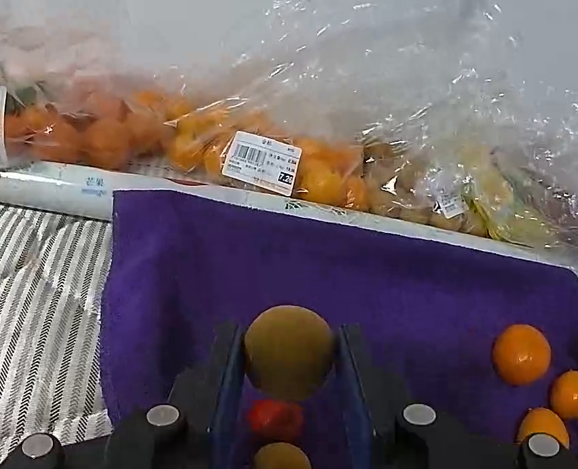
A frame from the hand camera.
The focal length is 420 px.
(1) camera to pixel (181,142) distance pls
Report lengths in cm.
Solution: 31.4
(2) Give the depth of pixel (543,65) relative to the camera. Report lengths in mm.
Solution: 378
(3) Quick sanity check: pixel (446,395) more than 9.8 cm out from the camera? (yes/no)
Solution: yes
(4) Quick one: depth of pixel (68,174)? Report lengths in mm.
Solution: 240
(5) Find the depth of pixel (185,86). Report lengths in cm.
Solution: 30.7
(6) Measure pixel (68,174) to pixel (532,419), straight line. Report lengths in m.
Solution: 0.320
